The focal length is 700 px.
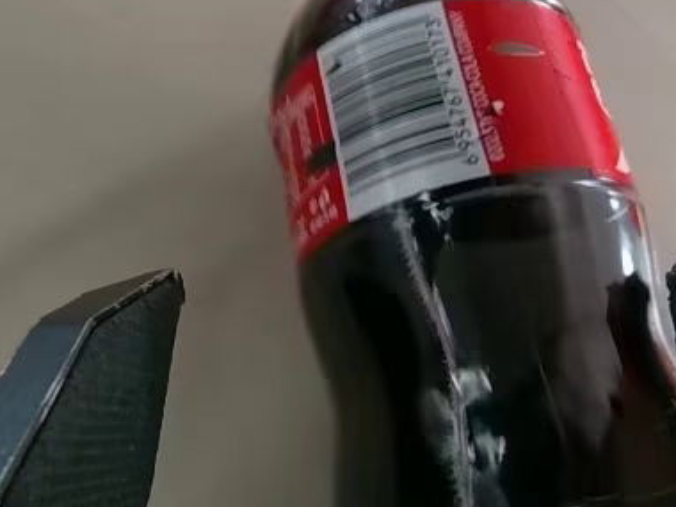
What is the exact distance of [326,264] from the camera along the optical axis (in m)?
0.10

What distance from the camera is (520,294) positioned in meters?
0.09

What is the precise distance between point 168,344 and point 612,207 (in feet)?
0.22

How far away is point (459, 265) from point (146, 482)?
0.157ft

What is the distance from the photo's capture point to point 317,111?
110mm

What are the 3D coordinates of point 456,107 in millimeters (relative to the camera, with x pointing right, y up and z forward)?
(17, 21, 102)

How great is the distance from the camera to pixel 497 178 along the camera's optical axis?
0.10 meters

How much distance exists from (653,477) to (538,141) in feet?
0.15

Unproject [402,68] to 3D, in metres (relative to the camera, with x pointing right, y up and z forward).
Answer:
(0.010, 0.028, 0.106)

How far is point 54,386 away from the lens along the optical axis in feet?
0.22

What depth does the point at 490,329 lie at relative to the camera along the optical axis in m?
0.09

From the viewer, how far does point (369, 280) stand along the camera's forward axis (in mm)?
94

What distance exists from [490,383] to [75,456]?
0.155 feet

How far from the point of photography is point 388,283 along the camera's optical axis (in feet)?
0.30

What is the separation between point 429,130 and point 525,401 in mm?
40

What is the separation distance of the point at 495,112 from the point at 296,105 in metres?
0.03

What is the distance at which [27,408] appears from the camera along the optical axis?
64mm

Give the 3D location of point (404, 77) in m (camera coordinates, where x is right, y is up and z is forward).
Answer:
(0.010, 0.027, 0.105)
